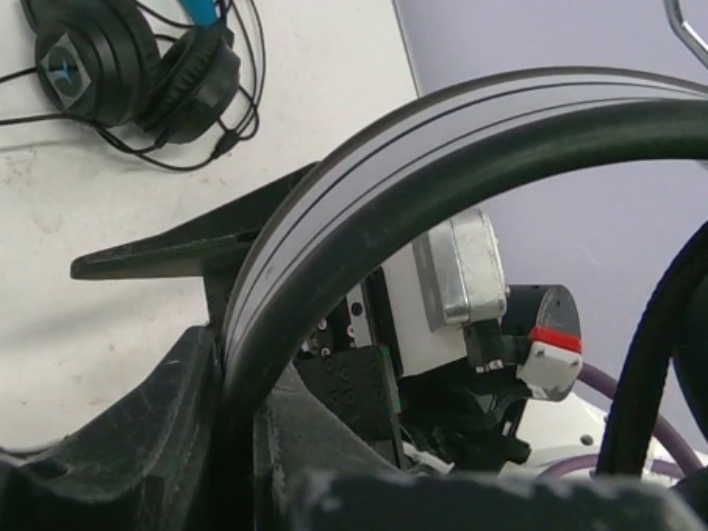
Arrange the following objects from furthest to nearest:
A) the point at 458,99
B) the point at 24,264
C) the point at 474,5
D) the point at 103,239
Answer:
the point at 474,5 > the point at 103,239 > the point at 24,264 > the point at 458,99

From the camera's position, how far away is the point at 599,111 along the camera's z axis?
92 mm

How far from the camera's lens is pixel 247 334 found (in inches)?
3.98

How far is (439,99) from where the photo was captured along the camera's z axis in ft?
0.368

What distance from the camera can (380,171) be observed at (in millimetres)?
103

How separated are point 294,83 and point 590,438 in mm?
477

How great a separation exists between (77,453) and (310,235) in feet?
0.151

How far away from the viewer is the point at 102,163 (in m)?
0.545

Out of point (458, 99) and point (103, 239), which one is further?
point (103, 239)

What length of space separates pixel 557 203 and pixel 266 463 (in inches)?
31.83

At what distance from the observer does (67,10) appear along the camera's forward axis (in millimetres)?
461

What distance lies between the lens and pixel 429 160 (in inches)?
3.85

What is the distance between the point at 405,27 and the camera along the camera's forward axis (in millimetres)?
880

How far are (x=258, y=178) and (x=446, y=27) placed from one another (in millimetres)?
377

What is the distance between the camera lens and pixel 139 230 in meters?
0.560

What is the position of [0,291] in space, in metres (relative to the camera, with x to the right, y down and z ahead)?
(-0.261, 0.019, 0.470)

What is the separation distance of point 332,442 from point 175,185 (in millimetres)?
540

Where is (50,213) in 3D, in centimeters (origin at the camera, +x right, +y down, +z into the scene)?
(-23.9, -4.1, 50.6)

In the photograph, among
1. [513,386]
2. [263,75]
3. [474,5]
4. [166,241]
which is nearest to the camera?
[166,241]

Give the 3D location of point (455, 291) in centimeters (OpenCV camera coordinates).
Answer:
(3.6, 0.9, 25.4)

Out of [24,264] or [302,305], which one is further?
[24,264]

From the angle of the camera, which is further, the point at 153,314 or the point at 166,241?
the point at 153,314

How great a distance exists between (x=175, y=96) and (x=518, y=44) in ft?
1.563
